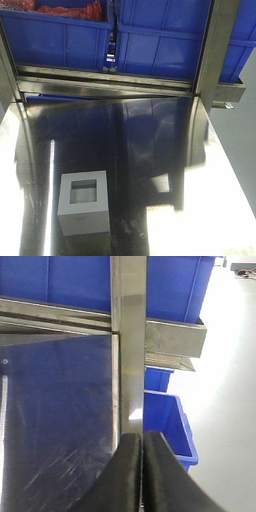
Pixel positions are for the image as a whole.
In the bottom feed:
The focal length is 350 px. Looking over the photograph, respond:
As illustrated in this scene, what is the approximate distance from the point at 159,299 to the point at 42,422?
1.411 feet

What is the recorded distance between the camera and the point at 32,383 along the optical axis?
48.9cm

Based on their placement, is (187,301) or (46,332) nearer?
(46,332)

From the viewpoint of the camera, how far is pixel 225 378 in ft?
7.368

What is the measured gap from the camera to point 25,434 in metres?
0.380

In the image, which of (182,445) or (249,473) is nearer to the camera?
(182,445)

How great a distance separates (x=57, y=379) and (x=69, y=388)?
3.8 cm

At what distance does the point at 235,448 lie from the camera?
162.4 centimetres

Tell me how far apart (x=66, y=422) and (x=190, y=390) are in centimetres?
175.8

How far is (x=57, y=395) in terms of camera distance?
17.89 inches

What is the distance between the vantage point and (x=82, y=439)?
37.7 centimetres

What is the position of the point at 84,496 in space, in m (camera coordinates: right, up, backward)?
(-0.010, -0.025, -0.081)

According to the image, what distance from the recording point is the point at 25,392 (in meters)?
0.469

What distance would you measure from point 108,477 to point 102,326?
0.609 metres

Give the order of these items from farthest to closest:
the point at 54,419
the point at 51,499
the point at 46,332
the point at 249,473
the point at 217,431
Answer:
the point at 217,431 → the point at 249,473 → the point at 46,332 → the point at 54,419 → the point at 51,499

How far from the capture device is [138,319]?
646mm

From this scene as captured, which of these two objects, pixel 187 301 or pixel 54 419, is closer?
pixel 54 419

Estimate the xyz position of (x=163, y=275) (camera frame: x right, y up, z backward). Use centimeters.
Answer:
(7.2, 22.3, -70.8)

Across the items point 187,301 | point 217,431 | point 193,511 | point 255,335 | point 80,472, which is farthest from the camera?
point 255,335

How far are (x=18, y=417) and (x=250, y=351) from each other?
97.13 inches

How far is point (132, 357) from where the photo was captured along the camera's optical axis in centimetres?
68.5

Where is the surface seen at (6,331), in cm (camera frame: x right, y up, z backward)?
(-23.2, 10.1, -67.6)

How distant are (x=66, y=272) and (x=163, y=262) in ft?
0.643
